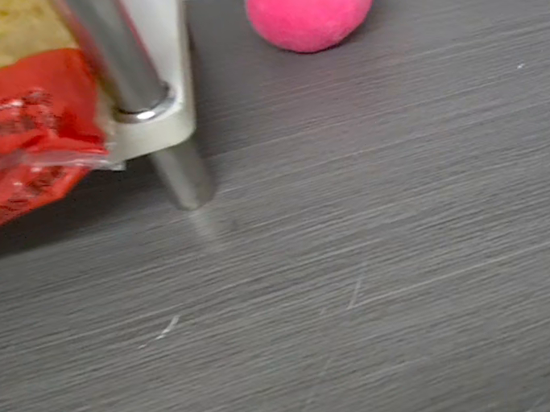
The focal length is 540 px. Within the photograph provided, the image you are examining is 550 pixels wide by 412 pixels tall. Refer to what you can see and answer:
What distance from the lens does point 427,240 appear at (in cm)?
27.8

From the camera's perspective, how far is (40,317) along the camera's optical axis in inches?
12.53

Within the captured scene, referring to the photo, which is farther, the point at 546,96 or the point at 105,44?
the point at 546,96

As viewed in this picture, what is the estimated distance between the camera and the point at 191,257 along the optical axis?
316 mm

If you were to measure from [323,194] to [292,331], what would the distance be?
0.082 meters

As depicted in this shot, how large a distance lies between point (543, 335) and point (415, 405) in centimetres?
6.4

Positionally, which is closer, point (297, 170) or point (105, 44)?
point (105, 44)

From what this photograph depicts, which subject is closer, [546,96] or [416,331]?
[416,331]

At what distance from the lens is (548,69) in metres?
0.336

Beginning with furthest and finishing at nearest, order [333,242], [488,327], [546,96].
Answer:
[546,96] > [333,242] > [488,327]

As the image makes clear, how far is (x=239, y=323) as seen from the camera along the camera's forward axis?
28.1 centimetres

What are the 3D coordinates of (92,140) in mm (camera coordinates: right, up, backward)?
(-71, 27, -258)

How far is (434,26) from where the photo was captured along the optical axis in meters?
0.398

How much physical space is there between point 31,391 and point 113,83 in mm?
136

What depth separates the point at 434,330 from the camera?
9.69 inches

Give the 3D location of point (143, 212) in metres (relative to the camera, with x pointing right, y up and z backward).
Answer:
(-0.068, -0.002, -0.348)

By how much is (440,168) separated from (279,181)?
9.6cm

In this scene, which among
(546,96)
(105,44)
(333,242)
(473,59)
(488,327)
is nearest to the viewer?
(488,327)

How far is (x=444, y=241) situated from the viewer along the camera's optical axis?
0.275 meters

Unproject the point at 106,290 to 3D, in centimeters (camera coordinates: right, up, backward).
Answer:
(-7.9, -3.9, -31.8)

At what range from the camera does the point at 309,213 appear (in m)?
0.313

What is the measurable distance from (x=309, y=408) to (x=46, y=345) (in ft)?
0.447
